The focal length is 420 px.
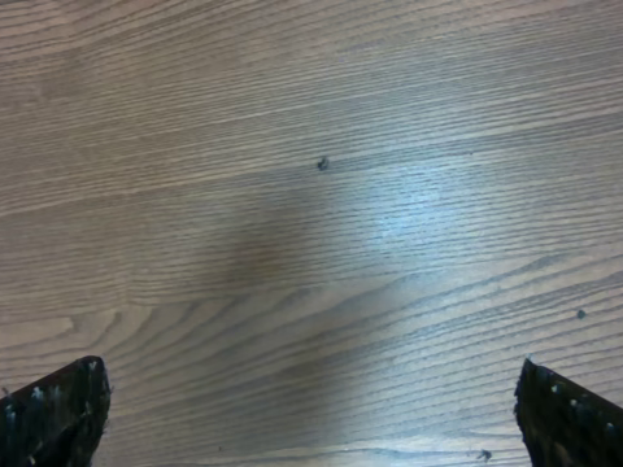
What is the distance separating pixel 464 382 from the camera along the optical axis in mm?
306

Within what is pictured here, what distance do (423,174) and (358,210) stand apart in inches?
2.16

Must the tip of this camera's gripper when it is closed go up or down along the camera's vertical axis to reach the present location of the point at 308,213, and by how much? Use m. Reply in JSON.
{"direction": "up", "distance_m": 0.049}

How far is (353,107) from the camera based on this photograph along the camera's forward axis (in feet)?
1.033

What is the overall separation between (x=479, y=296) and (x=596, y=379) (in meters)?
0.103

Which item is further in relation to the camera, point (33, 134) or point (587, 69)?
point (33, 134)

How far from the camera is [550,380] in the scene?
83 mm

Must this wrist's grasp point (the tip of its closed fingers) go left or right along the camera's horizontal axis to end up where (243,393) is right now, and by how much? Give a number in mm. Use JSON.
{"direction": "left", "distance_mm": 52}

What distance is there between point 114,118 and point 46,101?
0.059 m

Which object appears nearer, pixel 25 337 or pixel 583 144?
pixel 583 144

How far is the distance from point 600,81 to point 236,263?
29.9 cm

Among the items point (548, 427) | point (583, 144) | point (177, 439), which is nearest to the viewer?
point (548, 427)

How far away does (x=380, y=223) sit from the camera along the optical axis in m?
0.312

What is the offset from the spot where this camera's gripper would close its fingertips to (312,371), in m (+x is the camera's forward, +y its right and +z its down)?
(0.219, 0.000, 0.069)

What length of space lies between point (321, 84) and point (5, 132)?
253mm

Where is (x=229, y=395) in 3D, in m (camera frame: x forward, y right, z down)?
(0.319, -0.062, 0.122)

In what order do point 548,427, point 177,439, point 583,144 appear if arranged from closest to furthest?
point 548,427 → point 583,144 → point 177,439

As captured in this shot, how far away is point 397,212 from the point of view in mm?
311

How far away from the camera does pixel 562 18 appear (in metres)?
0.303

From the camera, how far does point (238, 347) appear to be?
12.57 inches

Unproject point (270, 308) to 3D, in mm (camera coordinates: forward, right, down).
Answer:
(318, -30, 56)

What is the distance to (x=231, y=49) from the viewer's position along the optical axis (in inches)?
12.71

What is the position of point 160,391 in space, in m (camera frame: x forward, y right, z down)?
(0.323, -0.116, 0.121)

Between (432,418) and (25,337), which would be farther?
(25,337)

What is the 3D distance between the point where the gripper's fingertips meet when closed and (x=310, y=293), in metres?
0.221

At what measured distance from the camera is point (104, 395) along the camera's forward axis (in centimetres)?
9.6

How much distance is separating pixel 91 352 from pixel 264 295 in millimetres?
143
